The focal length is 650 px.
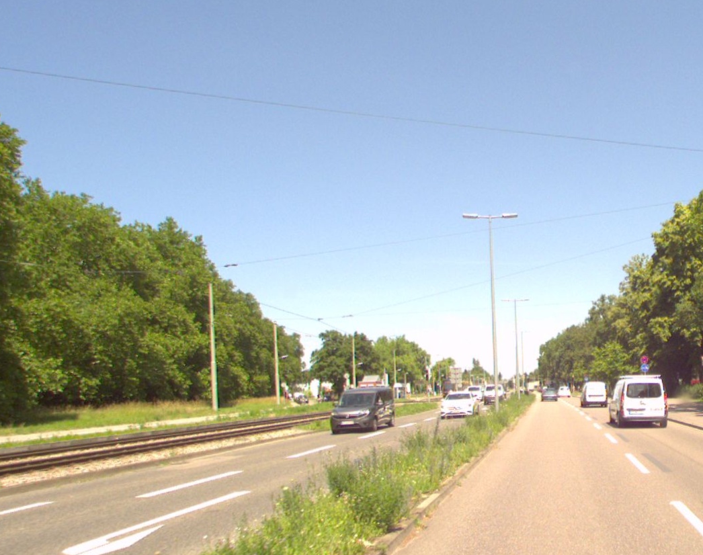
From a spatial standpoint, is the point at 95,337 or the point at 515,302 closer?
the point at 515,302

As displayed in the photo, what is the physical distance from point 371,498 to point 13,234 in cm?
3430

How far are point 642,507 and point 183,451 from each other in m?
16.5

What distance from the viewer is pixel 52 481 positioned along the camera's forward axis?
14.9m

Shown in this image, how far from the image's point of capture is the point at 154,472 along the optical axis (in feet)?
54.8

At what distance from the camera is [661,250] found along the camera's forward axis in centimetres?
5444

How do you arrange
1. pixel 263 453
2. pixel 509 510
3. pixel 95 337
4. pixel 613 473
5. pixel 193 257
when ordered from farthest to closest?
pixel 193 257 > pixel 95 337 > pixel 263 453 > pixel 613 473 > pixel 509 510

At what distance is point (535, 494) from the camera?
846 centimetres

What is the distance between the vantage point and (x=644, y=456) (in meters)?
12.1

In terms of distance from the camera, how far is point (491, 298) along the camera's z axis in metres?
27.1

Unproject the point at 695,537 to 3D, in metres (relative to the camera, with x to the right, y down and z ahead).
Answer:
(3.28, 2.46, 5.46)

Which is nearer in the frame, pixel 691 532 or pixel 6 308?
pixel 691 532

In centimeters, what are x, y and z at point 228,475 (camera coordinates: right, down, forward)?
(-232, 400, 1415)

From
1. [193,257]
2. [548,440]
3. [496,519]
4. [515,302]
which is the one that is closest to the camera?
[496,519]

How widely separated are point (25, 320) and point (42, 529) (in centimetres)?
3535

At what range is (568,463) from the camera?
11.7 meters

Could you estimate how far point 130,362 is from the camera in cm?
6650

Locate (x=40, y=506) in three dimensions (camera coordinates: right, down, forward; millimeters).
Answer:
(-4674, 3684, 11881)

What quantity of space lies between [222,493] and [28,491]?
187 inches

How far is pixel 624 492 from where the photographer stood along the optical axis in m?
8.16

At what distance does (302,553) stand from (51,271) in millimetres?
68693

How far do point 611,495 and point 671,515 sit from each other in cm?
160

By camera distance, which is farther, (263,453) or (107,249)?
(107,249)
